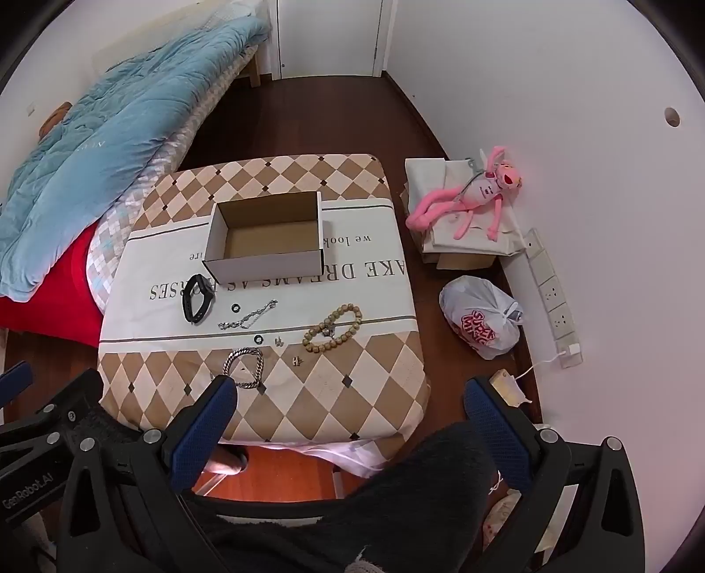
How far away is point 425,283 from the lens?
947 millimetres

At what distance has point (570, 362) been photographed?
22.66 inches

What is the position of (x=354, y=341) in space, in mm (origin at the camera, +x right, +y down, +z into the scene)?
(7, 60, 389)

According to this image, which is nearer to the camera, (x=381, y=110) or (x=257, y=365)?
(x=257, y=365)

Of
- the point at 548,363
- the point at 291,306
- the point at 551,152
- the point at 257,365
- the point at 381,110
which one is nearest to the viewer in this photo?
the point at 257,365

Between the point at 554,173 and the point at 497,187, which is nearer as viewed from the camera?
the point at 554,173

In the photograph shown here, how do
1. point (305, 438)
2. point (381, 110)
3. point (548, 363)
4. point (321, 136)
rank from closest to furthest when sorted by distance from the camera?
point (305, 438)
point (548, 363)
point (321, 136)
point (381, 110)

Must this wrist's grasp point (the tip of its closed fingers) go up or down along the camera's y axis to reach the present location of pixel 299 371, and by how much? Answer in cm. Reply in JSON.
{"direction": "down", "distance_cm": 6.4}

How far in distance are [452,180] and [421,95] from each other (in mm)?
883

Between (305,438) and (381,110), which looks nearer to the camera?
(305,438)

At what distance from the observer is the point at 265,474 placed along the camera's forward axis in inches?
25.60

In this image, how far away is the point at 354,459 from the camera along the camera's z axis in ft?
1.311

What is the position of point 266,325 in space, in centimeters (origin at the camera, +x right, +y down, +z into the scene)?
(-12.4, 3.7, 38.9)

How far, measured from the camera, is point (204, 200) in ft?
1.593

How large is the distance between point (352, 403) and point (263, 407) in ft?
0.405

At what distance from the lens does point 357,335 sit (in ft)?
1.290

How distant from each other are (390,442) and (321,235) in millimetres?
316

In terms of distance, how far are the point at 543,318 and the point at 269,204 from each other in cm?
82.2

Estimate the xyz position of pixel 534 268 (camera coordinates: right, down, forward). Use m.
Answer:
(0.589, -0.100, 0.720)

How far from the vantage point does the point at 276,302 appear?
405 mm

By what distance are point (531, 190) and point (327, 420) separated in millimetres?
856

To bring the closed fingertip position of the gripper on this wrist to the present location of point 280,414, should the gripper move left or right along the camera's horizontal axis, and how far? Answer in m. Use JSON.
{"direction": "left", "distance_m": 0.095}

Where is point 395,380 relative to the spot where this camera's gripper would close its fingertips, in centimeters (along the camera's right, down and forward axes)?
(6.2, 7.7, 24.0)

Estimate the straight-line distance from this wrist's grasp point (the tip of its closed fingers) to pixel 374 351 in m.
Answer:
0.261

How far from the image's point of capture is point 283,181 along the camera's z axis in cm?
51.4

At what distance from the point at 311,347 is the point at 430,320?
0.613m

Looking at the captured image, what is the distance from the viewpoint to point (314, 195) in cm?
42.0
